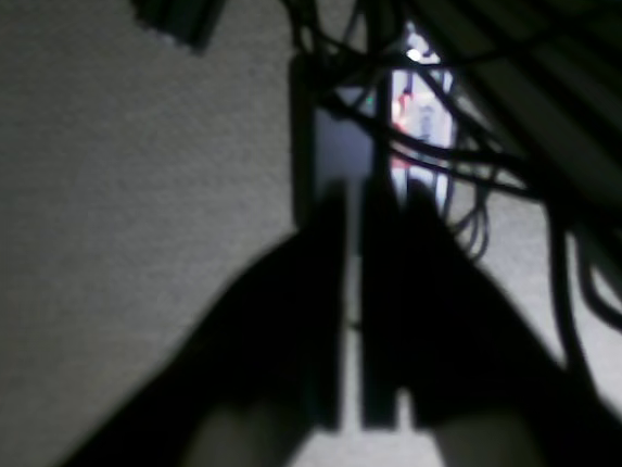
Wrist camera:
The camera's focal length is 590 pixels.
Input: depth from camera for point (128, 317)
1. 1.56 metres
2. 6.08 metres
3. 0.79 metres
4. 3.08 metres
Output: 3
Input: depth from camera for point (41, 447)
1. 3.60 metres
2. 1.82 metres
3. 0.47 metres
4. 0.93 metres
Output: 4
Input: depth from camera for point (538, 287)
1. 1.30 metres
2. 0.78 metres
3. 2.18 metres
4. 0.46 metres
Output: 2
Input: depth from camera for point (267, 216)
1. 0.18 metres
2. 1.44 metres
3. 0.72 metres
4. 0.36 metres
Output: 3
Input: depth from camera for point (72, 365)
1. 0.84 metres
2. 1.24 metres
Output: 1
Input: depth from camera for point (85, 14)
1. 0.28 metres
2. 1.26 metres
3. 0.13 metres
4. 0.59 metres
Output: 4
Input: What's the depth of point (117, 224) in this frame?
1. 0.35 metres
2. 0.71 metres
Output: 2
